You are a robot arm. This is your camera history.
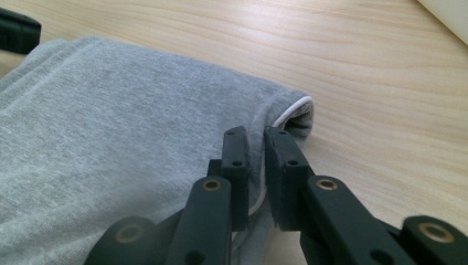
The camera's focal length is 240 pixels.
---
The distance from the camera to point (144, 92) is 13 cm.
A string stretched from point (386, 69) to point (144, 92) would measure 15 cm.
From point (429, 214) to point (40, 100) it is 21 cm.
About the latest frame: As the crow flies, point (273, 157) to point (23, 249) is 9 cm.
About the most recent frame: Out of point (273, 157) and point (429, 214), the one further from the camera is point (429, 214).
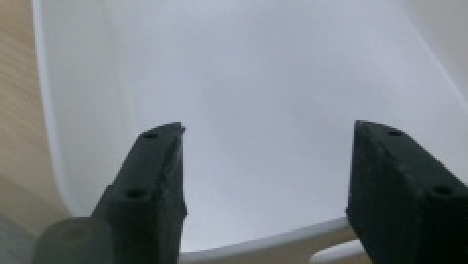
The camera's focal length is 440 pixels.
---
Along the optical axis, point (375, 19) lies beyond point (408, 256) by 20 cm.
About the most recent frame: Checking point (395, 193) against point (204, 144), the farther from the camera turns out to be point (204, 144).
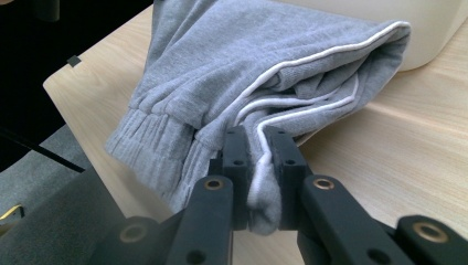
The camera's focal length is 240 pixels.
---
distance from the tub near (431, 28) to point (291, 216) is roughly 18 cm
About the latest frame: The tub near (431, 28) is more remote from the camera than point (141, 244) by 12 cm.
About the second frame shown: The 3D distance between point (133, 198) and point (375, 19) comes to 24 cm.
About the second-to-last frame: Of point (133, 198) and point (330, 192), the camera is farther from point (330, 192).
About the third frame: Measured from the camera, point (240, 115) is 14 cm away.
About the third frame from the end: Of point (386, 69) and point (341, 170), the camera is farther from point (386, 69).
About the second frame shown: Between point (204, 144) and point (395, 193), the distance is 16 cm.
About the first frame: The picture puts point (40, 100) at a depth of 14 cm.
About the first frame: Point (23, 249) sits 8 cm from the camera.
